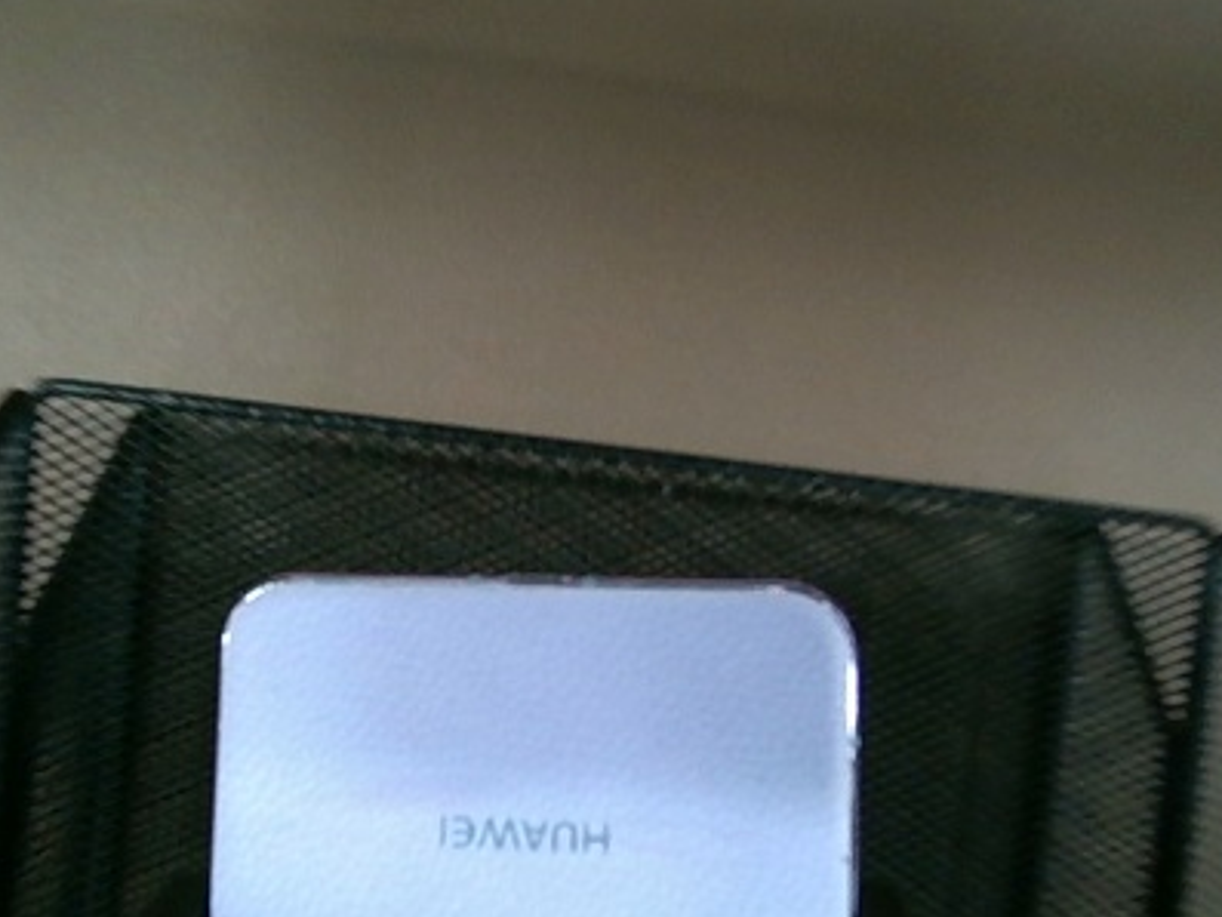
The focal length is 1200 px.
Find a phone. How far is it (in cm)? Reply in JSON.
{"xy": [537, 816], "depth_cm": 13.4}
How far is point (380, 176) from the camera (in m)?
0.295
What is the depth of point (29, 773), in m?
0.237
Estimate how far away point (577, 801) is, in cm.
13.4
